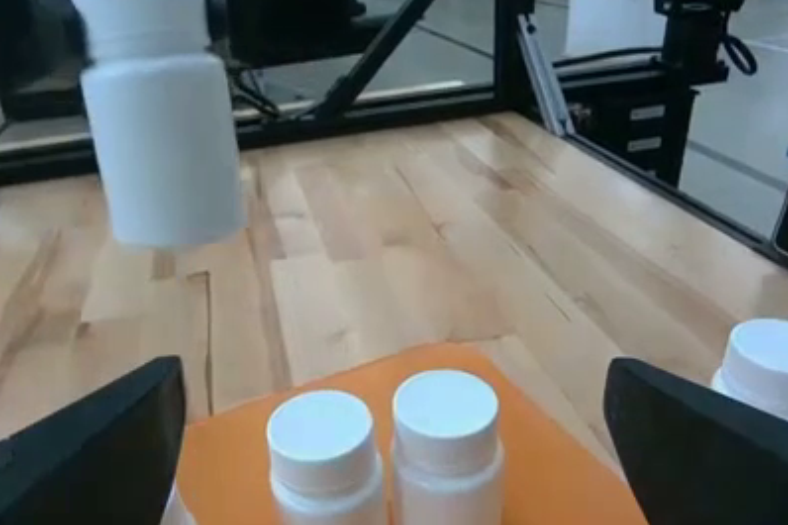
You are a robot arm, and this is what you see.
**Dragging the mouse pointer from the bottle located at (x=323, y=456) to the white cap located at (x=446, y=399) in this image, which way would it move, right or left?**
right

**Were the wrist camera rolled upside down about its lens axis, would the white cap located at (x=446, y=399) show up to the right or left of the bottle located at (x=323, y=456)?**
left

